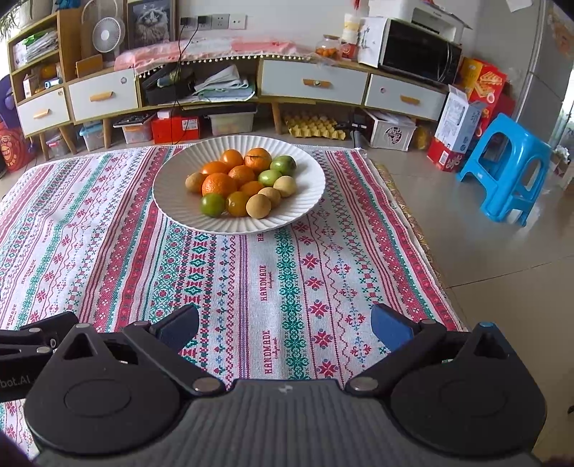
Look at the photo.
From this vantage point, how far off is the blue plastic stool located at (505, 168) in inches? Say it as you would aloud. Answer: thirty-four inches
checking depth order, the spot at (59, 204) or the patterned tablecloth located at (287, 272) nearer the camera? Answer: the patterned tablecloth located at (287, 272)
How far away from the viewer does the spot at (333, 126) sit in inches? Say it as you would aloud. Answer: forty-nine inches
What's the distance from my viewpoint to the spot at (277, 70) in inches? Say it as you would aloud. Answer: thirty-seven inches
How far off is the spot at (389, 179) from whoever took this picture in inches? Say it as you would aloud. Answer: sixteen inches
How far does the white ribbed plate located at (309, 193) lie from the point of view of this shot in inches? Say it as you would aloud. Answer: twelve inches
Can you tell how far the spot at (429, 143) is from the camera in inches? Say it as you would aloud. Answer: fifty inches
